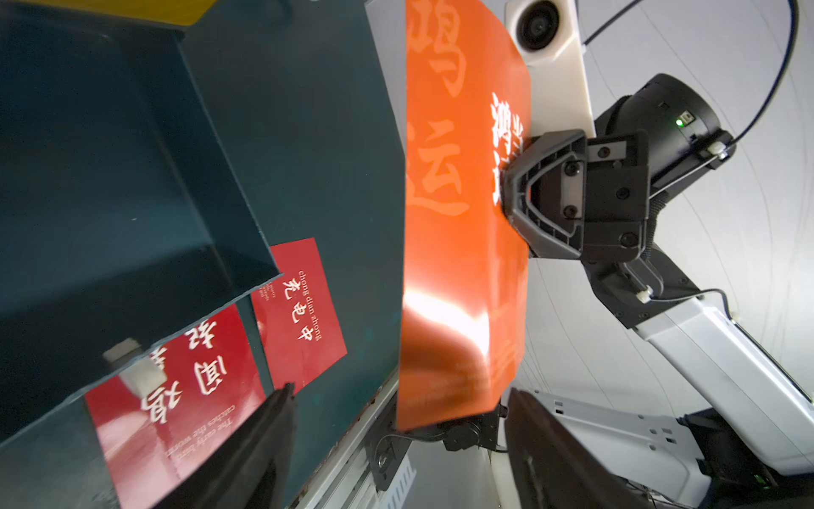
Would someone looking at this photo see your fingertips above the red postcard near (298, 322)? no
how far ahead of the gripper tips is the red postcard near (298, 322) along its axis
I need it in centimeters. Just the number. 16.9
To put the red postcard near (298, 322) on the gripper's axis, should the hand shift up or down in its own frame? down
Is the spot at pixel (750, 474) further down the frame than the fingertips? yes
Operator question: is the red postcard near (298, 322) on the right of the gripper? no
